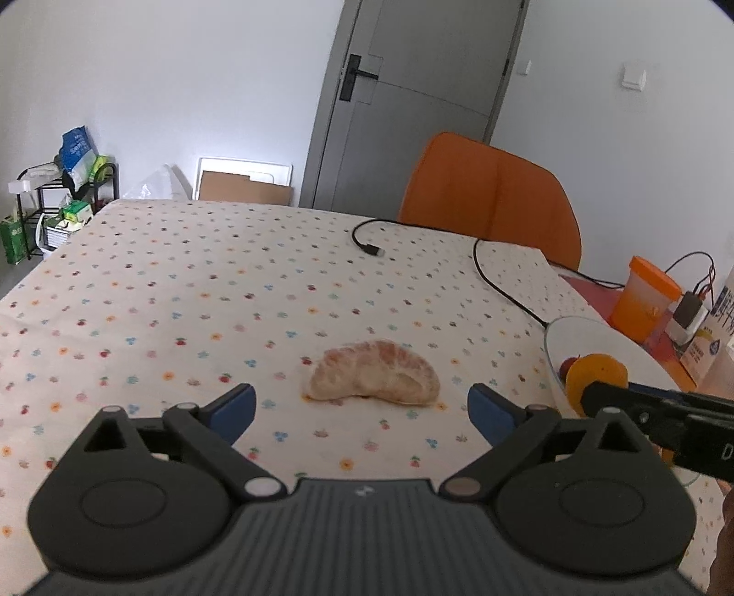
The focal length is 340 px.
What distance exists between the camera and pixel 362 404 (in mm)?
206

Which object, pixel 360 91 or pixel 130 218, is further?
pixel 360 91

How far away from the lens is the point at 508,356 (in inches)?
11.01

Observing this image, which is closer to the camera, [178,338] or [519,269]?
[178,338]

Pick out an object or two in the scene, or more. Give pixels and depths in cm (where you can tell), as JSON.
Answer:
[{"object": "orange chair", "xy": [489, 193], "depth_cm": 69.8}, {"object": "grey door", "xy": [413, 100], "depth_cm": 138.8}, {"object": "orange cup", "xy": [645, 298], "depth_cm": 36.9}, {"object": "black cable", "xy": [493, 285]}, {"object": "cloth", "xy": [192, 293], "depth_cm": 25.3}, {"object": "cluttered rack", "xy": [55, 202]}]

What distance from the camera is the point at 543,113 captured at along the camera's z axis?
1144mm

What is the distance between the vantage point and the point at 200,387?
0.602 ft

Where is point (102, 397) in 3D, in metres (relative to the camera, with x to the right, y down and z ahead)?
(-0.155, 0.053, 0.152)

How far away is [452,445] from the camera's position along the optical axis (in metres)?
0.19

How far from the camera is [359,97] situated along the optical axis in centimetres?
134.8

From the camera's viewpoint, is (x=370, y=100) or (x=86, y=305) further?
(x=370, y=100)

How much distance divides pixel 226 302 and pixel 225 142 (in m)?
1.45

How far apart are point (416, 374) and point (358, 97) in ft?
4.95

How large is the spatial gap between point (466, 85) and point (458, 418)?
1693 millimetres

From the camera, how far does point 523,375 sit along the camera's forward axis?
263 millimetres

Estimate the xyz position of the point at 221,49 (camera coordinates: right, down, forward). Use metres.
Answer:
(-0.640, -1.150, 1.099)

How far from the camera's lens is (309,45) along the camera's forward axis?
3.850 ft

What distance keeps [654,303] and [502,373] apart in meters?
0.33
